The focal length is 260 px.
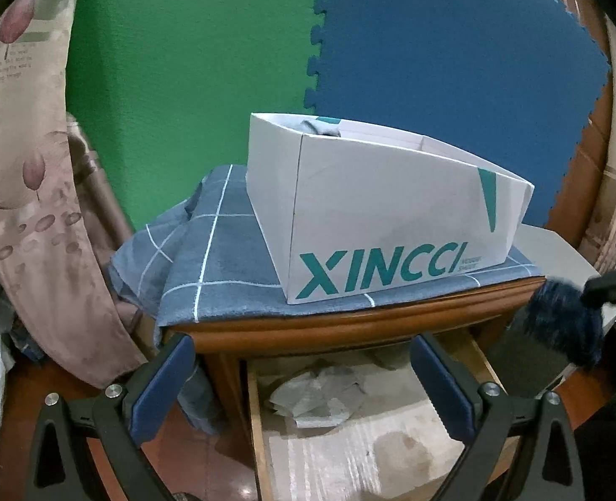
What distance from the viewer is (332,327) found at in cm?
18.1

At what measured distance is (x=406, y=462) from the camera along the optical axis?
243 mm

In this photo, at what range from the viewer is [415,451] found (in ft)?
0.842

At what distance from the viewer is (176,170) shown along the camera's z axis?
51.7cm

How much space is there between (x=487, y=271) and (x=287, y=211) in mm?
239

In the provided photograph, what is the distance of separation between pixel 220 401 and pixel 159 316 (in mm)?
184

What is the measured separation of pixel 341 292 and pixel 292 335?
1.86 inches

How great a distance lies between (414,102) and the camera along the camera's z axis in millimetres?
486

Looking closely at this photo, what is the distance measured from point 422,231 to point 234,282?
0.475 ft

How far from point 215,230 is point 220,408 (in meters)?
0.234

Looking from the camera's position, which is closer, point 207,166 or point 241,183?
point 241,183

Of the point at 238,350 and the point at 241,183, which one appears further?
the point at 241,183

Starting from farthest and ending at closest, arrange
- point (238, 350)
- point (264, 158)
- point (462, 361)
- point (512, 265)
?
point (462, 361), point (512, 265), point (264, 158), point (238, 350)

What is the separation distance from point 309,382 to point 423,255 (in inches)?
8.15

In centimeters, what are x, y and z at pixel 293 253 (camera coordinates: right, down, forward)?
(-0.9, 0.2, 15.7)

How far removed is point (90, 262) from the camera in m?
0.388

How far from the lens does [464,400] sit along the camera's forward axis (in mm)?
60

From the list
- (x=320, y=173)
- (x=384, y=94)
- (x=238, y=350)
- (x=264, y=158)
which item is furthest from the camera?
(x=384, y=94)

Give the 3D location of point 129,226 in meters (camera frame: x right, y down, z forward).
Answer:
(-0.429, -0.061, 0.514)

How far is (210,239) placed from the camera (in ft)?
0.783

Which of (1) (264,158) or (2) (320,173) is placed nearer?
(2) (320,173)

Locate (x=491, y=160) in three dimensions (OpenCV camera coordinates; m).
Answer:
(0.521, -0.260, 0.567)

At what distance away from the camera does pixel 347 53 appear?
0.421m
